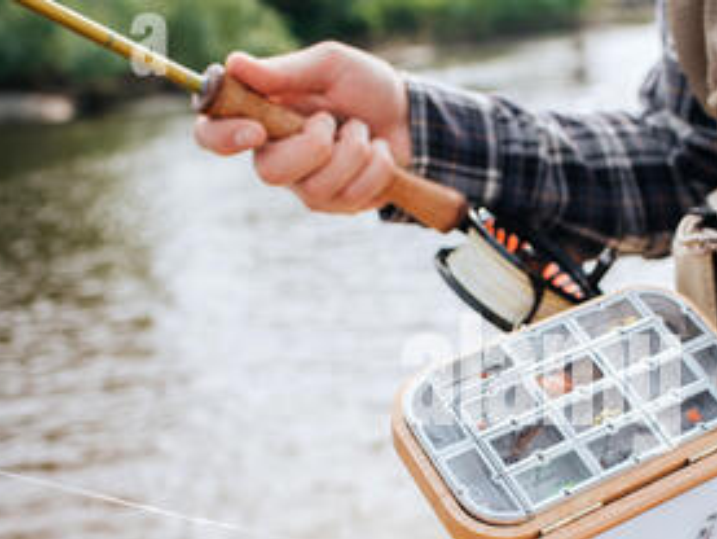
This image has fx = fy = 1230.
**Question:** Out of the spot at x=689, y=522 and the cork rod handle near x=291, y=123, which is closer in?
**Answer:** The spot at x=689, y=522.

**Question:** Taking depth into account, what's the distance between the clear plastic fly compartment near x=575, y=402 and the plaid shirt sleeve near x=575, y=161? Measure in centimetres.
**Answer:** 20.6 cm.

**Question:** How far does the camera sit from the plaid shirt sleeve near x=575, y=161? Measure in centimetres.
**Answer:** 70.9 cm.

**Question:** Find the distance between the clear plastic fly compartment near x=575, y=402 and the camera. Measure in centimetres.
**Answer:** 55.7 cm.

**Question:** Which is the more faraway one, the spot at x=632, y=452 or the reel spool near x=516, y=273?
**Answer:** The reel spool near x=516, y=273.

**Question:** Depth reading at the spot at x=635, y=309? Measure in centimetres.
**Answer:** 58.8 cm.

